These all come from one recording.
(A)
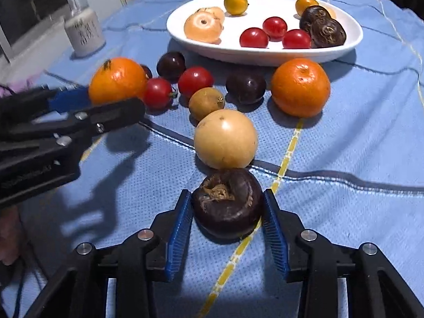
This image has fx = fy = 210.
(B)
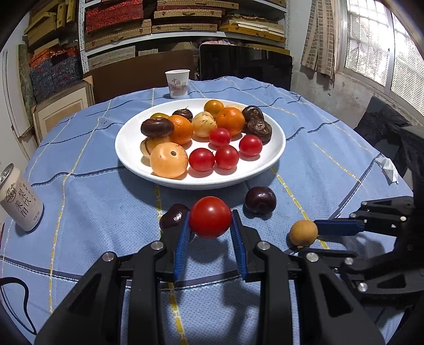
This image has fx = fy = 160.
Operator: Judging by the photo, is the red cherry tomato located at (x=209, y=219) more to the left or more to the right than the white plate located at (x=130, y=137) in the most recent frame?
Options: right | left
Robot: right
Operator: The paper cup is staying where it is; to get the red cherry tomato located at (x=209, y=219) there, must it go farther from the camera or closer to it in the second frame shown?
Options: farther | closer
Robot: farther
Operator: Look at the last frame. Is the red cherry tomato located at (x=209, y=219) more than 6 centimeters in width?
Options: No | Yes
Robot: No
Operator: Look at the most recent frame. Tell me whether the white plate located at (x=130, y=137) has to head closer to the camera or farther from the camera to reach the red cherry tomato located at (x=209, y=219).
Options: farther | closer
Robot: closer
